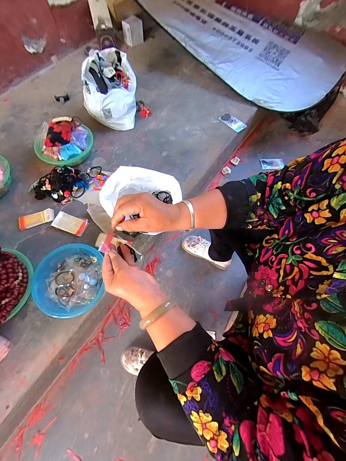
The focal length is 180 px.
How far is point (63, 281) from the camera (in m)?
0.538
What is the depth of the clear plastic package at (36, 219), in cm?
69.4
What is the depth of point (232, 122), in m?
0.906
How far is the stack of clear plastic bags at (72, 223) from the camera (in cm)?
68.7
